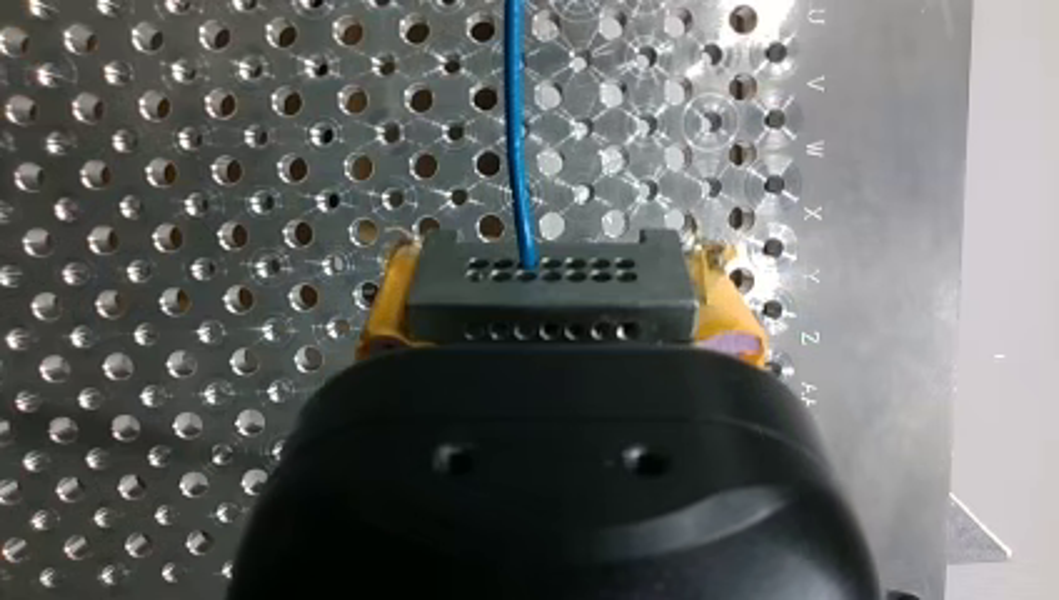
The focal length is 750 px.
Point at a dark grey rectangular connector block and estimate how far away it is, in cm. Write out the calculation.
Position in the image: (608, 293)
Edge pixels: (413, 286), (690, 286)
Span in the image = 690 - 413 = 277 px
True span ~ 4.0 cm
Distance from the camera = focal length * true span / span in the image = 750 * 4.0 / 277 = 10.8 cm
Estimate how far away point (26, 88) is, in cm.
22.7
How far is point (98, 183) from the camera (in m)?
0.23
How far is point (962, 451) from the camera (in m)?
0.27
